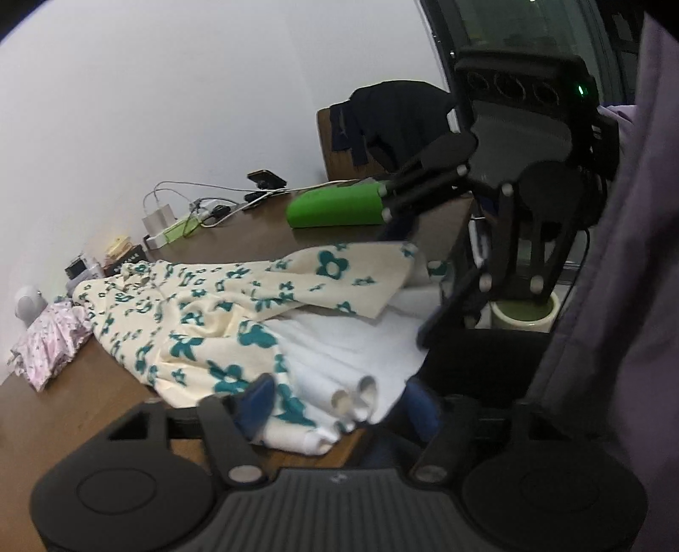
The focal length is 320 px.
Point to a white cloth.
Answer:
(348,353)

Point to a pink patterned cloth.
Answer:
(51, 344)

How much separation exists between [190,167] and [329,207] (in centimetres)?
66.2

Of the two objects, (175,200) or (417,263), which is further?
(175,200)

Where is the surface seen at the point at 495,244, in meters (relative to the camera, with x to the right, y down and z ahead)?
(0.081, -0.031, 0.145)

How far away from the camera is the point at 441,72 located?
851mm

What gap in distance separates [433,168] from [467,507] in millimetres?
200

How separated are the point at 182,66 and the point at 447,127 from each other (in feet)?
2.68

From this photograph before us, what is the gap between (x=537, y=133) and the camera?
0.14 meters

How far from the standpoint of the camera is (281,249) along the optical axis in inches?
13.70

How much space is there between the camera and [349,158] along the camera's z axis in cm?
91.8

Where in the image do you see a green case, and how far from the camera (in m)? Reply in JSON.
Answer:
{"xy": [335, 204], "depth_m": 0.353}

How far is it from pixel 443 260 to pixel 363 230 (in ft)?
0.42

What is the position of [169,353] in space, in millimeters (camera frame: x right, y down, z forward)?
(-112, 32, 185)

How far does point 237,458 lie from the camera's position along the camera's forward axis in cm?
6.4

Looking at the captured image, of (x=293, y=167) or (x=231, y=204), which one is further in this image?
(x=293, y=167)

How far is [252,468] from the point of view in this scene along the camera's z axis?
2.37 inches

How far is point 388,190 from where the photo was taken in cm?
21.0

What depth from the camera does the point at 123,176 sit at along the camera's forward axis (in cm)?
62.2

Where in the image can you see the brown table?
(64, 421)
